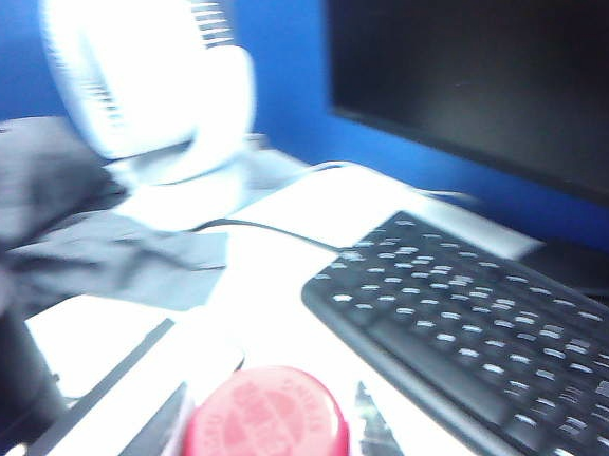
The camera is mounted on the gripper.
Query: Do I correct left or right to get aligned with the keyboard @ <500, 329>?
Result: Right
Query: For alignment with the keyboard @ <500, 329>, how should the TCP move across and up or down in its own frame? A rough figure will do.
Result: Right: 14 centimeters; down: 19 centimeters
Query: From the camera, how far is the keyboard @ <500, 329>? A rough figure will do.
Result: Around 36 centimeters
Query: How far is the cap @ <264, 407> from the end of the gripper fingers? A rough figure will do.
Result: Around 1 centimeter
